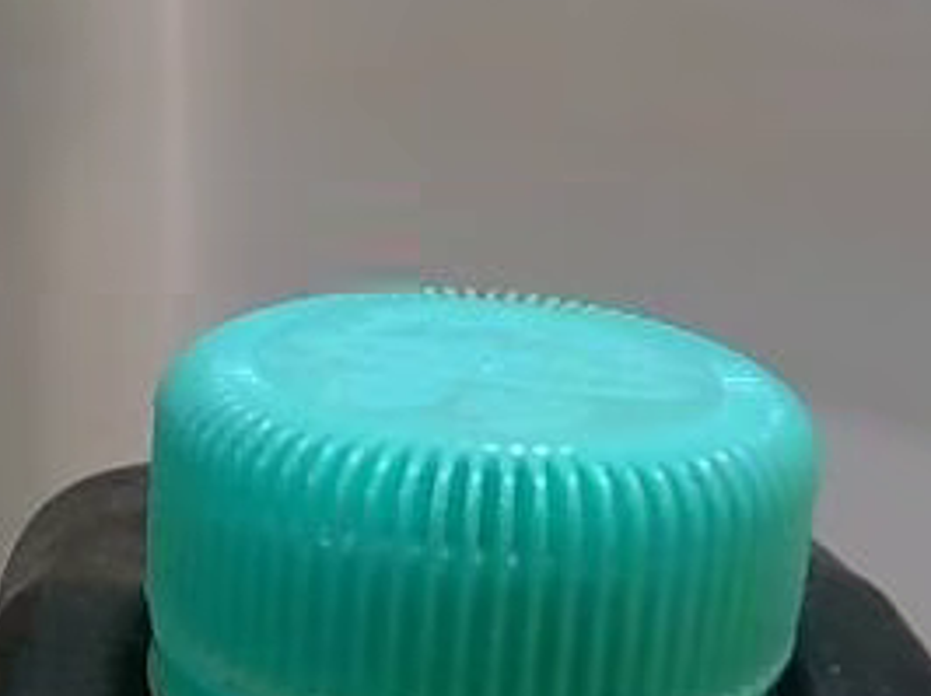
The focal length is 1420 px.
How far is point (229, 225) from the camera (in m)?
0.261
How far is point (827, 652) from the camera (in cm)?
7.1
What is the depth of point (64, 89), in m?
0.234
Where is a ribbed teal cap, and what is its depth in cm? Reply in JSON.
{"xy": [474, 568], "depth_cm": 5.8}
